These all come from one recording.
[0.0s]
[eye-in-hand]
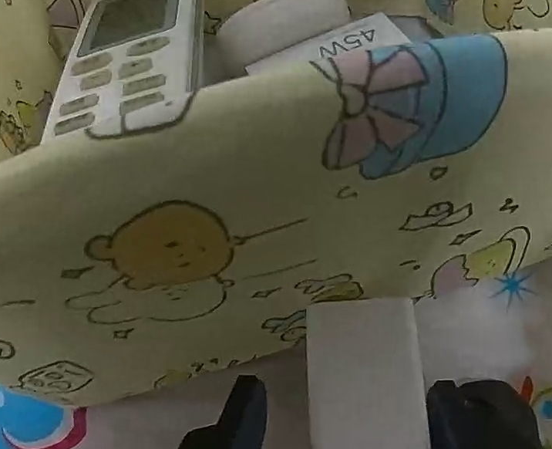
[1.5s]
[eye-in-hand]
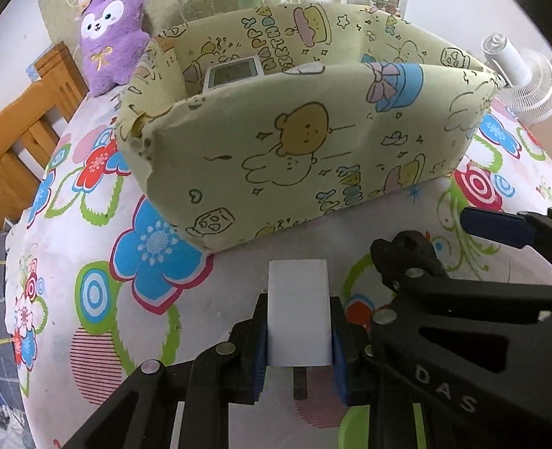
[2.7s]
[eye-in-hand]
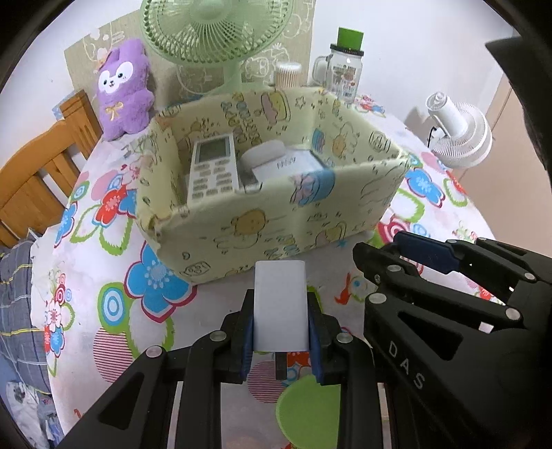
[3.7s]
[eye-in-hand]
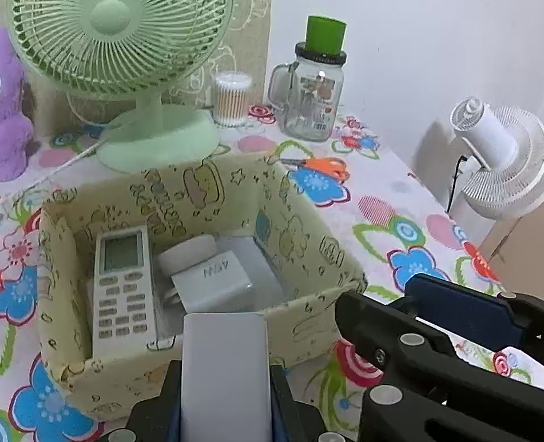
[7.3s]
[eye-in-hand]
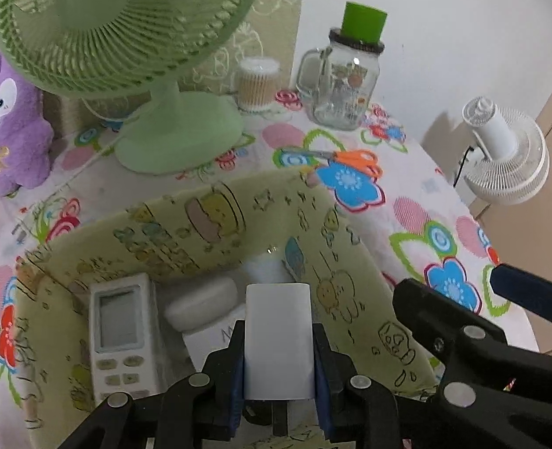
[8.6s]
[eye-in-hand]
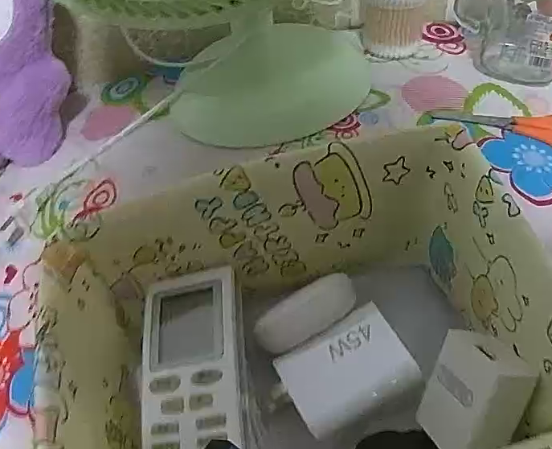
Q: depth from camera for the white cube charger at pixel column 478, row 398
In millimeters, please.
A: 167 mm.
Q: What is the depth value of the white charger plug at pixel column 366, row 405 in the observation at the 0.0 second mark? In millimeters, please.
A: 95 mm.
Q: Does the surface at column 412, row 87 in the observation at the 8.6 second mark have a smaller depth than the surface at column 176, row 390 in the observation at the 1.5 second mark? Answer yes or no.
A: No.
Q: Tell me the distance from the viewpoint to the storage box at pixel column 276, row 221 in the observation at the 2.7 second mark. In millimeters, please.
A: 127 mm.
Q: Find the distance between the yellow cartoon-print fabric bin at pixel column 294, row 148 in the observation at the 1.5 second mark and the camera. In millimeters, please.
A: 88 mm.
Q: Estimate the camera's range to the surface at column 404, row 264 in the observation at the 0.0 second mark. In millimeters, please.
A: 102 mm.
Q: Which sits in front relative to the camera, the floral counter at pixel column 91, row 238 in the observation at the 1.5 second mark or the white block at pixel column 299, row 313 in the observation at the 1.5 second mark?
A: The white block.
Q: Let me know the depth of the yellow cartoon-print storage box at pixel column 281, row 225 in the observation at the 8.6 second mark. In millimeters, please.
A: 233 mm.
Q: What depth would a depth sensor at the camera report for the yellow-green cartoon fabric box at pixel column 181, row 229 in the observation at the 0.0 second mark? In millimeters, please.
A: 65 mm.
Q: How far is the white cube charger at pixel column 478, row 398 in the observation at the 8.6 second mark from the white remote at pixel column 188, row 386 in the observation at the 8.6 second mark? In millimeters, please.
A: 116 mm.
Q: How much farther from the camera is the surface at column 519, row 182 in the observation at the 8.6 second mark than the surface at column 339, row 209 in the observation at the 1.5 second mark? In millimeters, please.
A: 168 mm.
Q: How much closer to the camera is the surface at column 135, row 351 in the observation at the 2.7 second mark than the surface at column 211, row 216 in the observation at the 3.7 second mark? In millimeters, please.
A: 172 mm.
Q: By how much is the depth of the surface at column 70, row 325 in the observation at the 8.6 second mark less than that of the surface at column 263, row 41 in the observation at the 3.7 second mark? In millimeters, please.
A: 342 mm.
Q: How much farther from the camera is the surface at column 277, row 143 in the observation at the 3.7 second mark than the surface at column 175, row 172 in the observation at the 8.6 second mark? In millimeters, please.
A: 137 mm.
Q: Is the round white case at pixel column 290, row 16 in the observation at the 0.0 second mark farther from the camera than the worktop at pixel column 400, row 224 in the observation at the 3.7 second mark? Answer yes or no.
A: No.
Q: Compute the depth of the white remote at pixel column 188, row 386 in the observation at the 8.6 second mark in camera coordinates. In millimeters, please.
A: 193 mm.
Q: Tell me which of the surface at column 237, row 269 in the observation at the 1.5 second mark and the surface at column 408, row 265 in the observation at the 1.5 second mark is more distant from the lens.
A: The surface at column 237, row 269 in the observation at the 1.5 second mark.
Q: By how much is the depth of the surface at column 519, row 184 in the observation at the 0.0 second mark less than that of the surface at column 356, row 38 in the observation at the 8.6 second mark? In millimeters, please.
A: 385 mm.
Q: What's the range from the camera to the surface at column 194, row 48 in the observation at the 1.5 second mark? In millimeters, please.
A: 155 mm.
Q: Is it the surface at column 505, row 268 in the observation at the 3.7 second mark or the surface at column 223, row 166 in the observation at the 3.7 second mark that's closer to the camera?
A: The surface at column 223, row 166 in the observation at the 3.7 second mark.
